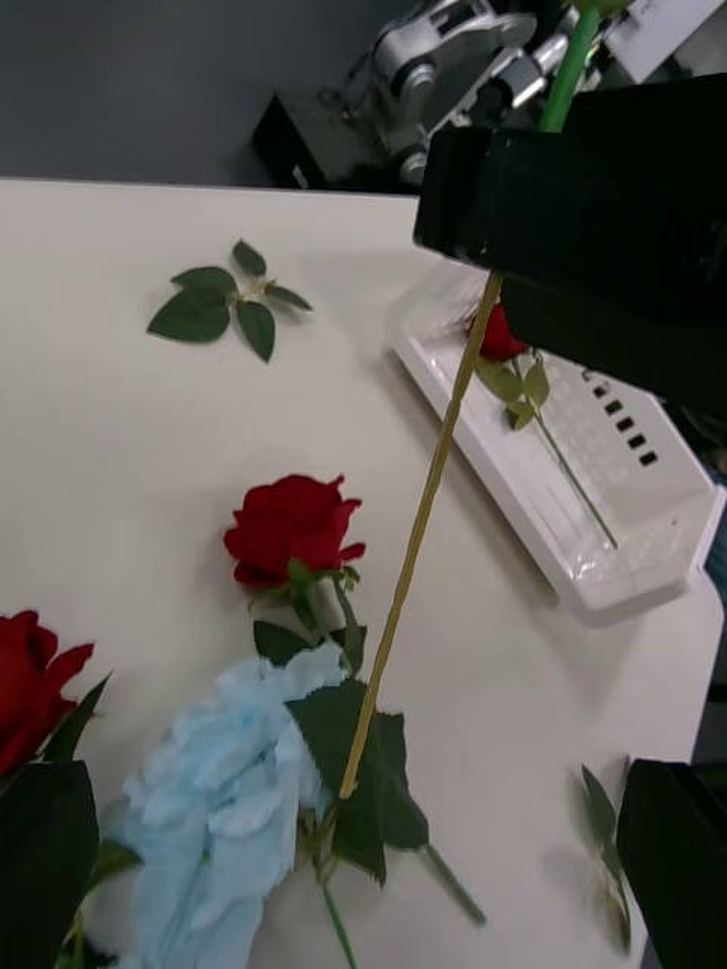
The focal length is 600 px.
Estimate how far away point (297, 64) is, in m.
2.60
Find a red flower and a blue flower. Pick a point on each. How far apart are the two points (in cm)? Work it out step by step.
Red flower: pixel (314, 523), depth ~ 35.7 cm
Blue flower: pixel (215, 819), depth ~ 23.9 cm
Difference in the image plane ~ 11.7 cm
Depth difference = 35.7 - 23.9 = 11.8 cm
Total distance = sqrt(difference in the image plane**2 + depth difference**2) = sqrt(11.7**2 + 11.8**2) = 16.6 cm
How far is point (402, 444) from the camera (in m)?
0.55
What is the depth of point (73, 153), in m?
1.55
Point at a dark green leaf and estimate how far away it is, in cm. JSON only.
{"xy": [258, 324], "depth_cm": 49.2}
